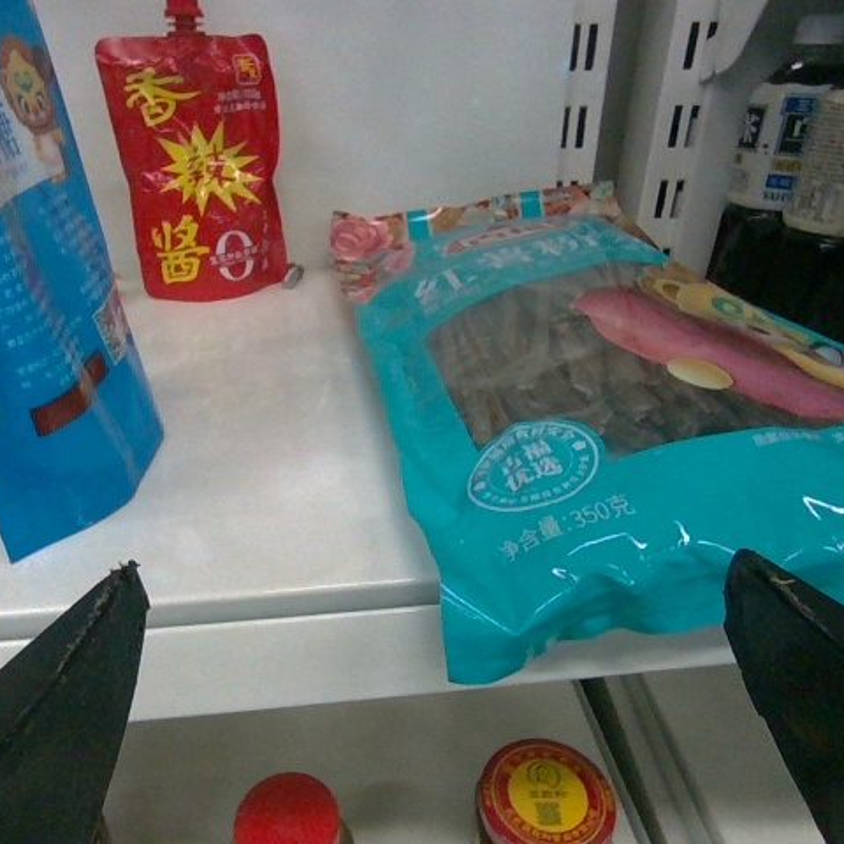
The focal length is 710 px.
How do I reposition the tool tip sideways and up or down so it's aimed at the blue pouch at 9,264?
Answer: Left: 10.9 cm / up: 1.2 cm.
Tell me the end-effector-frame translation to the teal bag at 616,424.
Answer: Right: 7.2 cm / down: 4.1 cm / forward: 12.3 cm.
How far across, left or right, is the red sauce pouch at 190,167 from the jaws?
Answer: Left: 11.1 cm.
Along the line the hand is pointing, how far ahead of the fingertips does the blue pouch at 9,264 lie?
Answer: 12.3 cm.
